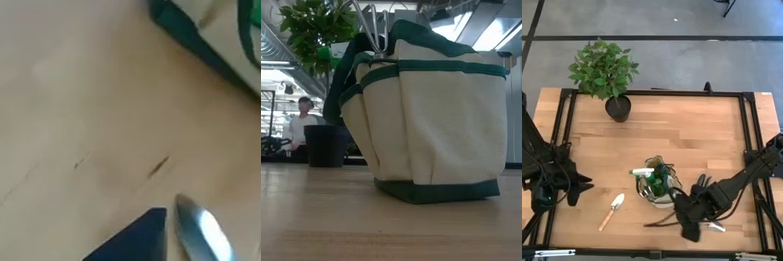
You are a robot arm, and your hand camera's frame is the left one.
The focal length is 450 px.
Prompt: is the trowel at (209, 256) further away than 5 inches from cam
Reply YES or NO.
Response: YES

Prompt: In this photo, does the spot at pixel (40, 58) lie less than 6 inches from the point the shot was taken from? Reply YES or NO.
Response: NO

Prompt: From this vantage point, how far off is the spot at pixel (21, 99)?
Response: 10.4 inches

Prompt: i need the depth for the spot at pixel (114, 240)
Response: 3.3 inches

Prompt: I need to know which of the spot at pixel (26, 44) and the spot at pixel (176, 10) is farther from the camera.
Response: the spot at pixel (176, 10)

Prompt: I'd like the distance from the camera to the spot at pixel (44, 232).
Response: 9.2 inches

Prompt: So is the spot at pixel (68, 22) further from the camera than 30 inches, would you say? Reply YES or NO.
Response: NO

